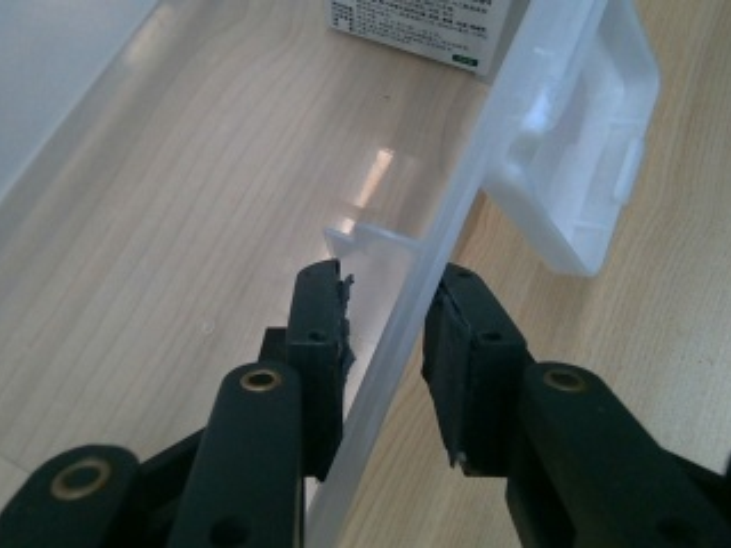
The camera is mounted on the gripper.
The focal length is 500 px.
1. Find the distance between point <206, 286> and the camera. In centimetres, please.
18.3
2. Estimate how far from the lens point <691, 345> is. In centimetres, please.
17.2
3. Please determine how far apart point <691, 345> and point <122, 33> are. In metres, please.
0.268
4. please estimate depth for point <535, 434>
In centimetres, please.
6.8
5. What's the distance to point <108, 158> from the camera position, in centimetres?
20.3
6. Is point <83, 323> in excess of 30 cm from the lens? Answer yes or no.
No.
